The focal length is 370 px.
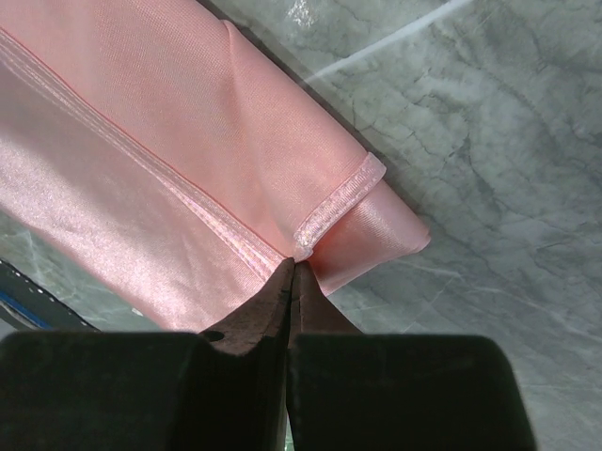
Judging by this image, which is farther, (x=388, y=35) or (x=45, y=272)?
(x=45, y=272)

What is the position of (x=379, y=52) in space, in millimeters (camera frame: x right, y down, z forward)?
(19, -47, 100)

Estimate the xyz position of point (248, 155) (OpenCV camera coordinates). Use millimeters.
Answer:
(-21, -24, 129)

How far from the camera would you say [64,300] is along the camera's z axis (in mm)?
285

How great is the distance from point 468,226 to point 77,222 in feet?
0.607

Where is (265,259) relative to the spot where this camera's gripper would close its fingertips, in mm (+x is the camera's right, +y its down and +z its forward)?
(-13, -3, 8)

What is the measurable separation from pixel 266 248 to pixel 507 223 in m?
0.089

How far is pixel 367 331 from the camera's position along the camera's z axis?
0.564 ft

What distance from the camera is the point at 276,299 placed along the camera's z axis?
0.331ft

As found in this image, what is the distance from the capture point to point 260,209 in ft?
0.467

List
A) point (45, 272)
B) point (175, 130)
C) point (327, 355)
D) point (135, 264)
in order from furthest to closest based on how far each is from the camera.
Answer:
point (45, 272), point (135, 264), point (175, 130), point (327, 355)

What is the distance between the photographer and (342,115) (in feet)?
0.377

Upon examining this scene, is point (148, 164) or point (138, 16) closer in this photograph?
point (138, 16)

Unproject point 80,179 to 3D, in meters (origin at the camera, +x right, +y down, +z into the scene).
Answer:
(-0.107, -0.021, 0.173)

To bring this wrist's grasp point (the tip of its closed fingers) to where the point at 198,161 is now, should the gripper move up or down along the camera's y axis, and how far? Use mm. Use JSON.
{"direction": "up", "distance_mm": 42}

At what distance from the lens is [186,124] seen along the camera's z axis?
132 millimetres

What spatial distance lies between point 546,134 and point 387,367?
94 mm

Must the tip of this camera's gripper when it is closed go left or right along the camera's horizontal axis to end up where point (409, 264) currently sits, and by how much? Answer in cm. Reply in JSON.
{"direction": "right", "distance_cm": 4.4}

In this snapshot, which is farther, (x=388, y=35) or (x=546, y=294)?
(x=546, y=294)

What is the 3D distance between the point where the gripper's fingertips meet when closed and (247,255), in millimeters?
24

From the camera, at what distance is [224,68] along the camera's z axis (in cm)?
11.4

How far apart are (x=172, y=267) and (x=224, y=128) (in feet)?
0.295

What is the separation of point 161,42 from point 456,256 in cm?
12.2

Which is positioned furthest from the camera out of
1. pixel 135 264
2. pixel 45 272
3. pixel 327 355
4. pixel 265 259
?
pixel 45 272

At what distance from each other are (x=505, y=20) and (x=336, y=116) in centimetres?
5.0

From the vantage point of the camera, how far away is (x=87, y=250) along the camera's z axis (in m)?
0.198

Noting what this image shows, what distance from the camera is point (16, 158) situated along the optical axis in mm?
177
